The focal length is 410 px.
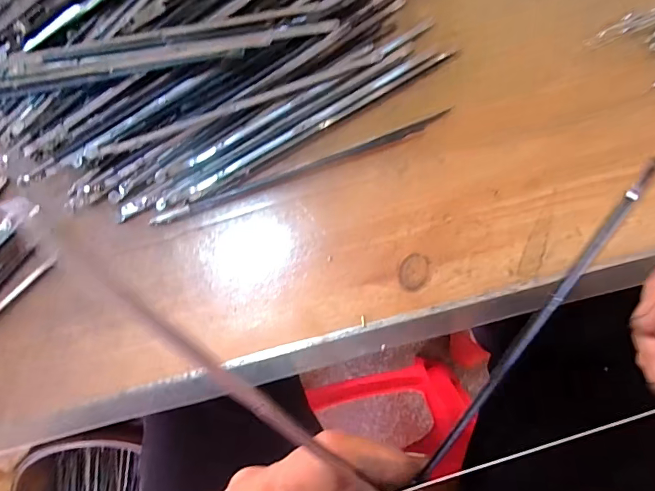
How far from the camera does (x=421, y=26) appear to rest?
25.2 cm

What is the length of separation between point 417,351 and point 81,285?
693mm

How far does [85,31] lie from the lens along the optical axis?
0.763 feet

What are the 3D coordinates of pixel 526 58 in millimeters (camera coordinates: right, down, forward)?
(114, -108, 244)

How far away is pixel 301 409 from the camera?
0.384 meters

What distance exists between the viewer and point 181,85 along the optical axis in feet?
0.793

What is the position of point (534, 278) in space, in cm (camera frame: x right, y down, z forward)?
(11.1, 1.8, 22.8)

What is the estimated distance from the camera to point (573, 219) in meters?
0.232

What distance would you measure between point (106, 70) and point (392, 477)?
0.252 meters

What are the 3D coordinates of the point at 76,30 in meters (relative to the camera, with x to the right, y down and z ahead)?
(-0.145, -0.124, 0.233)

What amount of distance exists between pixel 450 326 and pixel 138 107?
220 millimetres

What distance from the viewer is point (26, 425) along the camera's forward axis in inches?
9.49

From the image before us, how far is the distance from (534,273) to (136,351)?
233mm

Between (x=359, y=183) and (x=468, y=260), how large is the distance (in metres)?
0.075

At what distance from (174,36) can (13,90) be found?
0.096m

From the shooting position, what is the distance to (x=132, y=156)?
24.5 cm

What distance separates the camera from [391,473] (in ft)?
0.555

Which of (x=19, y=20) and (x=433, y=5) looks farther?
(x=433, y=5)

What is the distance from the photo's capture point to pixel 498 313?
0.764 feet
